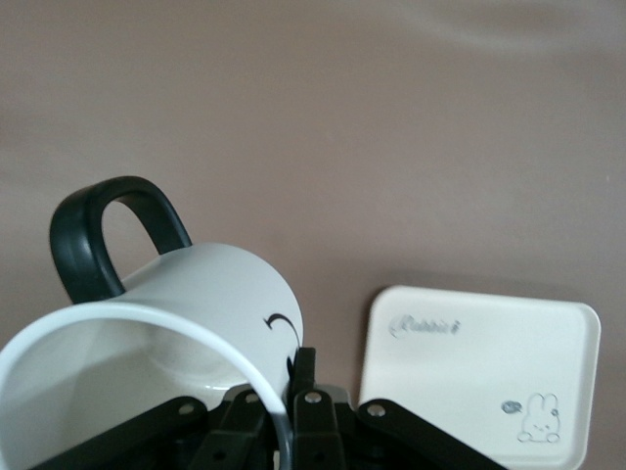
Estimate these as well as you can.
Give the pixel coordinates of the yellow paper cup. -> I can't tell, because I don't see any yellow paper cup.
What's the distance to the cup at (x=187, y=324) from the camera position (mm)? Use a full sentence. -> In this image, the depth of the cup at (x=187, y=324) is roughly 100 mm.
